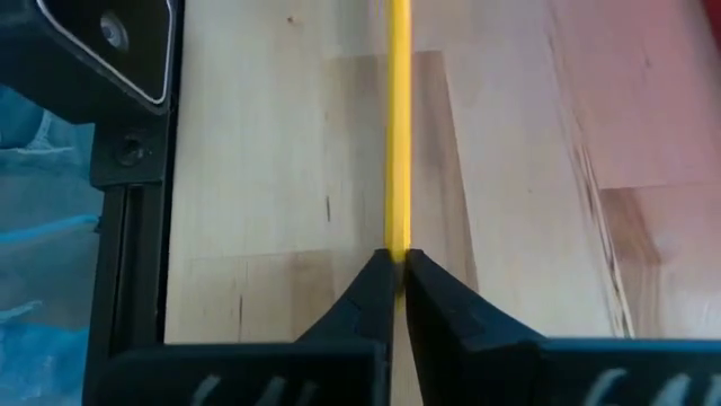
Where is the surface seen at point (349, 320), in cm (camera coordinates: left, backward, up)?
(0.3, -6.5, -2.1)

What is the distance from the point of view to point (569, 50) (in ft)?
0.381

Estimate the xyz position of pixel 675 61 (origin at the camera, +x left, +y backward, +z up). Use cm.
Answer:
(-9.8, -11.5, 4.5)

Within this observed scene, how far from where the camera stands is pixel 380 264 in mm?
93

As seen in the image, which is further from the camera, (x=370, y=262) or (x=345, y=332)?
(x=370, y=262)

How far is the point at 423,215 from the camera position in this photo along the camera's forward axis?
104mm

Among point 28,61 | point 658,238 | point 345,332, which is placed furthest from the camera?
point 658,238

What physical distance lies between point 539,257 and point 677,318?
1.58 inches

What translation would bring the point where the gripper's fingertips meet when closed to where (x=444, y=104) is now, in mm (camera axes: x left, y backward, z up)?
(-13, -2, 49)

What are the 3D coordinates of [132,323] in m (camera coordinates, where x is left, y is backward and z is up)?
(0.063, -0.097, -0.032)

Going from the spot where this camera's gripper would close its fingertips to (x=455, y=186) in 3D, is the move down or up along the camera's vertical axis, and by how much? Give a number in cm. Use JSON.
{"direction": "up", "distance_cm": 2.3}

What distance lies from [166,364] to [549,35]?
13.3 centimetres

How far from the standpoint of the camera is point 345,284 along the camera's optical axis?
10.0 centimetres

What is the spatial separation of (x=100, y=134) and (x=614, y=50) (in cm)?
16.1

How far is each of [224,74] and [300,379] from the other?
0.103m

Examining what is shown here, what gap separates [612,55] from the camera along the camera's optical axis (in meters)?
0.116

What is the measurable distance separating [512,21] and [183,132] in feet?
0.360

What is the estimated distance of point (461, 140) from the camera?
10.9 centimetres

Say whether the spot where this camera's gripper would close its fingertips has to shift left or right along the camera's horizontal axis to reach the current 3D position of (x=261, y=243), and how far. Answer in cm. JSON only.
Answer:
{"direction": "left", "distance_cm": 4.0}

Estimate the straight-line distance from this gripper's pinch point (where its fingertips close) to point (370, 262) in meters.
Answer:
0.017

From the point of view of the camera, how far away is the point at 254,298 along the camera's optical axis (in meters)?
0.098

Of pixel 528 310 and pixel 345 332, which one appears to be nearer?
pixel 345 332

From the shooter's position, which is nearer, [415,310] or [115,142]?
[415,310]

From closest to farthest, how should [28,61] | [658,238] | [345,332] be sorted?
[345,332] < [28,61] < [658,238]

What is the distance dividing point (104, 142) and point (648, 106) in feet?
0.541

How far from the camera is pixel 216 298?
0.323 ft

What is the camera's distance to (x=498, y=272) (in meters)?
0.101
